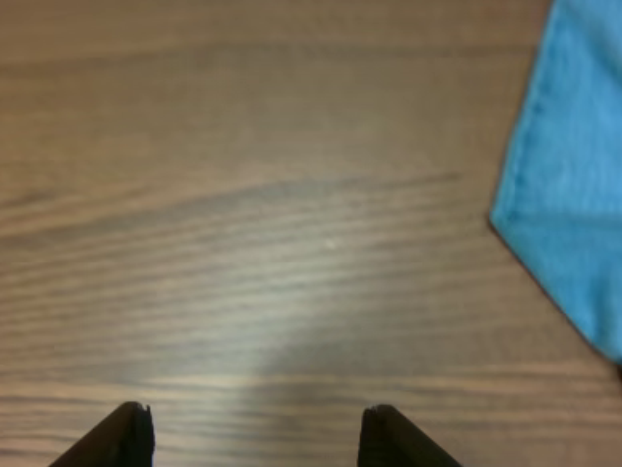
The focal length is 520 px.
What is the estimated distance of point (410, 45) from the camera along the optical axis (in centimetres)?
35.4

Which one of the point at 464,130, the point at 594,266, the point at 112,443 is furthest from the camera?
the point at 464,130

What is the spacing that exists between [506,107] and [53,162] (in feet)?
0.969

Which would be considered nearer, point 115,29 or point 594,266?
point 594,266

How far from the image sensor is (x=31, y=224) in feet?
1.031

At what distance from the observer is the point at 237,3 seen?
35.4 centimetres

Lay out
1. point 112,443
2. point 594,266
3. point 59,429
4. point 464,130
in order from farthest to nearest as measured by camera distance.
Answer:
point 464,130 → point 594,266 → point 59,429 → point 112,443

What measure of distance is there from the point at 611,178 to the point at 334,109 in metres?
0.173

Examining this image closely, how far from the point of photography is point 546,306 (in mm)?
323

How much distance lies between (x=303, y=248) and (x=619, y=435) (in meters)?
0.208

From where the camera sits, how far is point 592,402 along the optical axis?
313 millimetres

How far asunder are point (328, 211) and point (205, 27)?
153 millimetres

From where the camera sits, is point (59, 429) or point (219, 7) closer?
point (59, 429)

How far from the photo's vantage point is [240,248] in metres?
0.320

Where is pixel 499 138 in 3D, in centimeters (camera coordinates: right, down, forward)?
(11.8, -6.0, 34.4)

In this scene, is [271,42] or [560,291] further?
[271,42]

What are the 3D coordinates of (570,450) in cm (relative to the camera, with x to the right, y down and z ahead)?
(14.5, 12.3, 30.7)

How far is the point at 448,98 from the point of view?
34.8 centimetres

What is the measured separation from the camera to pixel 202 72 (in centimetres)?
34.2

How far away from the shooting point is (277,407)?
302mm

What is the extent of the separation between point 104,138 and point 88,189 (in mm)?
36

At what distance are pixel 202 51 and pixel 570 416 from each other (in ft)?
1.045

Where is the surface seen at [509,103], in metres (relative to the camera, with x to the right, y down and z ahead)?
(0.126, -0.084, 0.349)
